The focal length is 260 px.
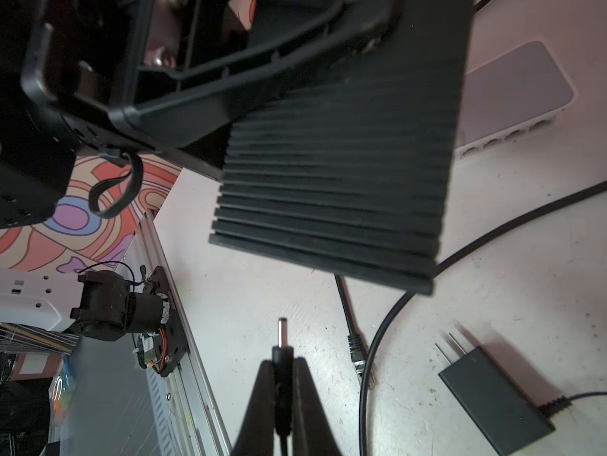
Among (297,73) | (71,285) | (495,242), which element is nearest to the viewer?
(297,73)

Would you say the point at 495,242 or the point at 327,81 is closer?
the point at 327,81

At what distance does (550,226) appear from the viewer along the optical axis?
0.203m

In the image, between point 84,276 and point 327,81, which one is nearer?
point 327,81

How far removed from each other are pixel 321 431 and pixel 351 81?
0.275 ft

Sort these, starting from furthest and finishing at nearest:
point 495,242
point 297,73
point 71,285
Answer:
point 71,285 > point 495,242 > point 297,73

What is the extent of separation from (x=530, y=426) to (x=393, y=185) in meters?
0.188

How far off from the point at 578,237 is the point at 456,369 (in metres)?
0.118

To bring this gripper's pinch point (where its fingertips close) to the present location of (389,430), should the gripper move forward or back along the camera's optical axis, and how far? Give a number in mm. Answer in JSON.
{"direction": "forward", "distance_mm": 125}

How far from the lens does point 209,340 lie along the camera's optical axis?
0.369 meters

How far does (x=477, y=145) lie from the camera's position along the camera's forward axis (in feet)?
0.752

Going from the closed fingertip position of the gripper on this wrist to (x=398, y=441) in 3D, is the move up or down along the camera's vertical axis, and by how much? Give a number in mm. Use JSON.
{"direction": "down", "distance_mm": 110}

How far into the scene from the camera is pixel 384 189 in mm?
63

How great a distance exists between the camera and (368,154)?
66 millimetres

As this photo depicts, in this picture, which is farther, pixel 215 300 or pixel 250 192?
pixel 215 300

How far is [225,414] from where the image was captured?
0.316 metres

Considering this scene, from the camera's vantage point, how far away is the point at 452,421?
7.87 inches

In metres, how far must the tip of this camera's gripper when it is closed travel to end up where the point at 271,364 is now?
0.009

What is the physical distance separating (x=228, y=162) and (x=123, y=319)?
41.8cm

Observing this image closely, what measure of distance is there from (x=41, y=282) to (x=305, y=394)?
15.80 inches

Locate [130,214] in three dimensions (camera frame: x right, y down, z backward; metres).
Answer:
(-0.450, -0.033, -0.621)

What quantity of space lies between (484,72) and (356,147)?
24.6 cm

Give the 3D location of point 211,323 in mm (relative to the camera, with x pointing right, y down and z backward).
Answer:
(-143, 137, -378)

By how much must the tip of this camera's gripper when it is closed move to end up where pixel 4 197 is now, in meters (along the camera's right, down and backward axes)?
(-0.162, -0.067, -0.037)

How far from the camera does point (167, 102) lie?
0.239 ft

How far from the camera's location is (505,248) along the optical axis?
0.213 meters

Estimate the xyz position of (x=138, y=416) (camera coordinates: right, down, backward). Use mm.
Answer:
(-285, 303, -412)
